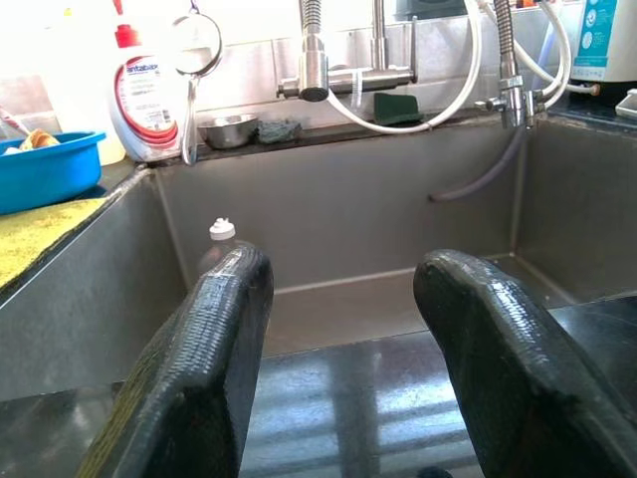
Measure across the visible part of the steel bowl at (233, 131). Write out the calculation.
Physical size ≈ 7.0 cm
Endpoints: (202, 136), (256, 128)
Size in the image = √((256 - 202)² + (136 - 128)²) = 55 px
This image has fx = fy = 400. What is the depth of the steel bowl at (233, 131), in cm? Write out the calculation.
Depth = focal length · physical size / size in the image = 400 · 7.0 / 55 = 50.9 cm
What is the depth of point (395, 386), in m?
0.117
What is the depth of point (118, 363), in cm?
34.3
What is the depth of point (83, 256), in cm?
32.0
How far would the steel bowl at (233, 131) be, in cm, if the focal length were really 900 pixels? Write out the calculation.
Depth = focal length · physical size / size in the image = 900 · 7.0 / 55 = 114.5 cm
